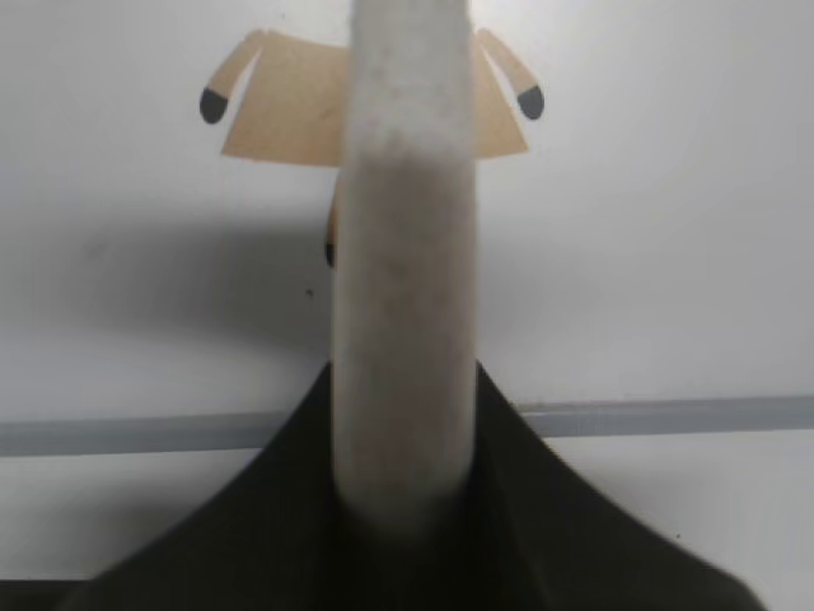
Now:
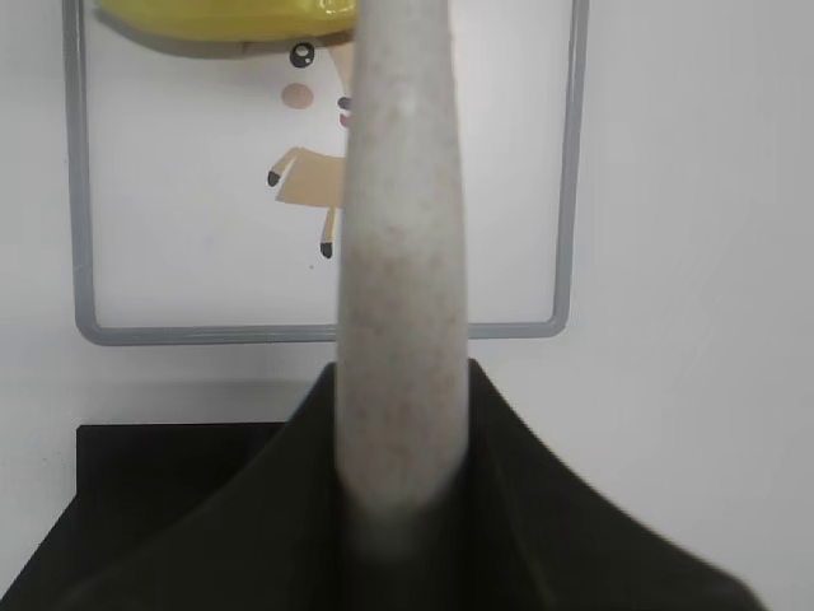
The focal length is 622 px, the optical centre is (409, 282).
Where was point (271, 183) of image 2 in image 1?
[210, 117]
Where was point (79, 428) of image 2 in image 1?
out of view
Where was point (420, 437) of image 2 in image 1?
moved
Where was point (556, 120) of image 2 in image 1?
out of view
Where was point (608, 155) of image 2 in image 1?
out of view
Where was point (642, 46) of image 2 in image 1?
out of view
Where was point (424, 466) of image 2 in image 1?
moved
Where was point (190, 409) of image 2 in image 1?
[99, 557]
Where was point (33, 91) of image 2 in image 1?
out of view
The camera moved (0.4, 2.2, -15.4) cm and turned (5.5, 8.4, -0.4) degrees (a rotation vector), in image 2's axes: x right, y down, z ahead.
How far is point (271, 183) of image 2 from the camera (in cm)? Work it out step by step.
Same point in image 1: (210, 117)
Lens distortion: small
With the camera's turn undone = (210, 117) rotated by (-5.5, -8.4, 0.4) degrees = (110, 170)
Disparity in x = 110 - 271 = -161 px
Pixels from centre = 110 - 409 = -299 px
Depth = (focal length * move right - pixels from centre * move ahead) / disparity = (622 * 0.4 - (-299) * (-15.4)) / (-161) = (248.8 - 4604.6) / (-161) = -4355.8 / (-161) = 27.1 cm
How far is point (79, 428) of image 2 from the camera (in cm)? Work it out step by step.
Same point in image 1: out of view, so can't triangulate
Depth by eye ≈ 27.9 cm
